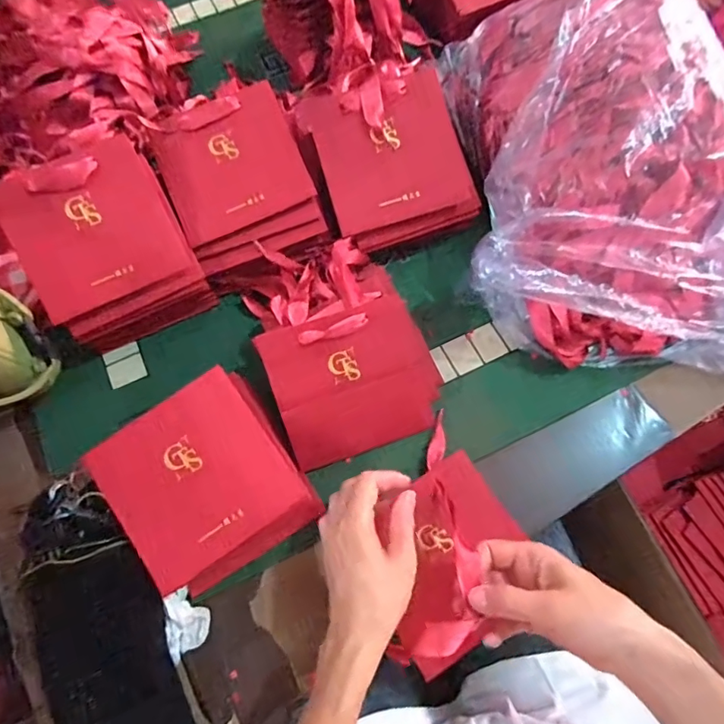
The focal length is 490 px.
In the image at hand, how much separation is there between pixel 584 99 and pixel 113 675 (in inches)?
26.18

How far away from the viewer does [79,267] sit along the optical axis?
1.531ft

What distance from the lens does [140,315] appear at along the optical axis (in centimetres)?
49.5

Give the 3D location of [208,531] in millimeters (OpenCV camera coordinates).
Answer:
(-130, 144, 417)

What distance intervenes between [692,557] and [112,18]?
3.262 ft

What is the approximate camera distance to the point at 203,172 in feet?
1.64

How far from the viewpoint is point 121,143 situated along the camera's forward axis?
471 mm

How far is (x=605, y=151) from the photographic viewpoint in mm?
450

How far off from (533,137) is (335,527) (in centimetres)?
41.2

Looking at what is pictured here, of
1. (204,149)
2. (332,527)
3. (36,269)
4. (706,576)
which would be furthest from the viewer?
(706,576)

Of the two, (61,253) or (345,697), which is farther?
(61,253)

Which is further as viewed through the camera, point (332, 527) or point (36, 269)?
point (36, 269)

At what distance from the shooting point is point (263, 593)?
44.7cm

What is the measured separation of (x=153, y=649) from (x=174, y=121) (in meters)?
0.50

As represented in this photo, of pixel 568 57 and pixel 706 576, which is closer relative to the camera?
pixel 568 57

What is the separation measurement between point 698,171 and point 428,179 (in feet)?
0.80

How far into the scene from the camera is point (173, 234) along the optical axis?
489mm

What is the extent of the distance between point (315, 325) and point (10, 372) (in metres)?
0.29

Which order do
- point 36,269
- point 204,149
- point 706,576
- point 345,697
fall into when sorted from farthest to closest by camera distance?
point 706,576
point 204,149
point 36,269
point 345,697

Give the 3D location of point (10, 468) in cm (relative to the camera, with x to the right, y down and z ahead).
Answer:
(-34.7, 10.5, 48.6)

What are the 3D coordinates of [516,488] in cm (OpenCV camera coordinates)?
(18.5, 15.1, 58.8)

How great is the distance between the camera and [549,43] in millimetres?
491

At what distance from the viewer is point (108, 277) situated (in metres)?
0.47
